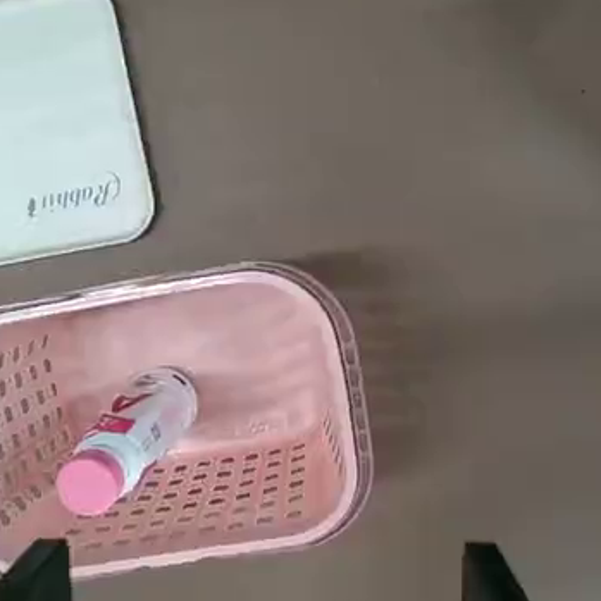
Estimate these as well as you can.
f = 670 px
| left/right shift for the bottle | left 11.3 cm |
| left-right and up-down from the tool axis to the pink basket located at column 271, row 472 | left 2.8 cm, down 11.6 cm |
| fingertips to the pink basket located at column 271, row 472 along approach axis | 39.3 cm |
